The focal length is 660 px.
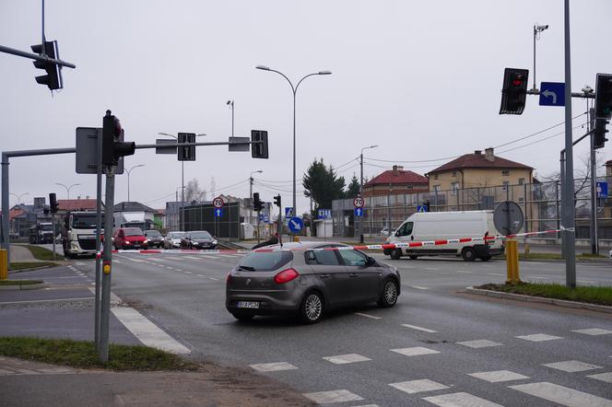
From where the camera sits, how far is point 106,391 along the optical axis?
652 centimetres

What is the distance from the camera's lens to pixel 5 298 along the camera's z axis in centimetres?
1623

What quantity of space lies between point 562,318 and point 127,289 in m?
11.9

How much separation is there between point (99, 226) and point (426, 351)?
4.65 meters

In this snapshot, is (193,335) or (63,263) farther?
(63,263)

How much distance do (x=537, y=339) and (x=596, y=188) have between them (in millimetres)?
24902

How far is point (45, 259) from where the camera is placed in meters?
36.6

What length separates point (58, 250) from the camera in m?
55.1

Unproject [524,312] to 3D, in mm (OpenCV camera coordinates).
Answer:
(4158, 2075, 12461)

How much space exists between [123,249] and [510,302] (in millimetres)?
34646

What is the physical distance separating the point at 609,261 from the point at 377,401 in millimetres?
26189

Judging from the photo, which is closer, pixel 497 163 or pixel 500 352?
pixel 500 352

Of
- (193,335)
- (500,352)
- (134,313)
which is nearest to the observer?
(500,352)

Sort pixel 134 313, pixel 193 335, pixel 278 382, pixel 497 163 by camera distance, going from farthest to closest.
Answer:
pixel 497 163
pixel 134 313
pixel 193 335
pixel 278 382

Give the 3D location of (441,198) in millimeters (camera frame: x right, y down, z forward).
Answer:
(10305, -387, 50062)

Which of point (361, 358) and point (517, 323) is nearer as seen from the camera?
point (361, 358)

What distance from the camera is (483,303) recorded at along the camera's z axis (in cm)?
1397

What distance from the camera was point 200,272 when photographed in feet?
81.3

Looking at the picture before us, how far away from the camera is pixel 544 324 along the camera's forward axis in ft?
36.3

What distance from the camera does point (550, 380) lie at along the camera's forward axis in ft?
23.8

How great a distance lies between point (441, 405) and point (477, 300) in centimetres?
848

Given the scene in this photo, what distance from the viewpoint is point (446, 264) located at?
2784 centimetres

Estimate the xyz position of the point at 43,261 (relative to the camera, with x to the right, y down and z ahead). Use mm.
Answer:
(-13666, 3002, 34188)
